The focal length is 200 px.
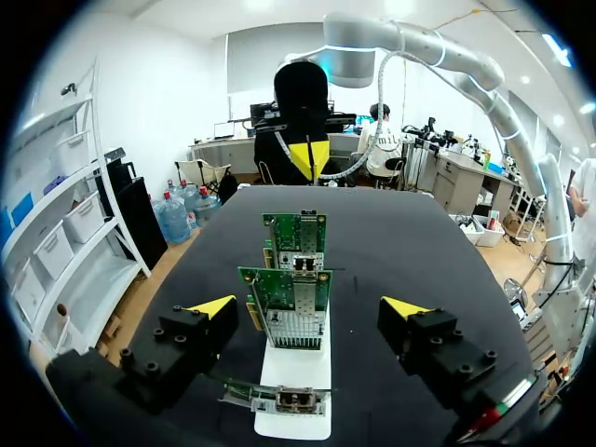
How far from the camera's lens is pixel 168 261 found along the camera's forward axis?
135.9 centimetres

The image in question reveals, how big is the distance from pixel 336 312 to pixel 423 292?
0.156 m

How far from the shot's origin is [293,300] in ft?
0.470

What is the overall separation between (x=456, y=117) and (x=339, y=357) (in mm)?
3575

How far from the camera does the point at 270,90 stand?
2.387m

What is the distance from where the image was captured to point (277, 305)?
150mm

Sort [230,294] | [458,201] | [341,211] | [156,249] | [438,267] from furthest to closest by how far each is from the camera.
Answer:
[458,201] > [156,249] > [341,211] > [438,267] > [230,294]

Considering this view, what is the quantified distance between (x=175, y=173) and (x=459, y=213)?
3288 mm

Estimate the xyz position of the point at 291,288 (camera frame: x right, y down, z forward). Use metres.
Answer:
(-0.011, 0.044, 0.137)

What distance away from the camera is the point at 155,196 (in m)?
1.673

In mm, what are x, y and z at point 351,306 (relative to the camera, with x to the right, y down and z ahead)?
(65, 117, 268)

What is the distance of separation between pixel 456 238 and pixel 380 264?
0.855 ft

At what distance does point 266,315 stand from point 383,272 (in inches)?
9.48

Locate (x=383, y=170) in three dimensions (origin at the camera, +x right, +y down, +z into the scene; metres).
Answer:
(0.758, -0.567, 1.799)

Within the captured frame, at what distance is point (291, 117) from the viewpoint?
0.761 ft

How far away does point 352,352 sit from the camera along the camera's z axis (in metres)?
0.207

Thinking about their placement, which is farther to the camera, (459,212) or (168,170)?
(168,170)

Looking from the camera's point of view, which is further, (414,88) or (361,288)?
(414,88)

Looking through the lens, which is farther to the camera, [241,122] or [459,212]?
[241,122]

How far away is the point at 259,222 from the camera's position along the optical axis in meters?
0.464

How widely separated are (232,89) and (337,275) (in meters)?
3.282

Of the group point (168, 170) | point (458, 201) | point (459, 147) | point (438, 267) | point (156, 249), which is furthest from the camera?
point (459, 147)

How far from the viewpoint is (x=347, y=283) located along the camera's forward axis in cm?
30.8
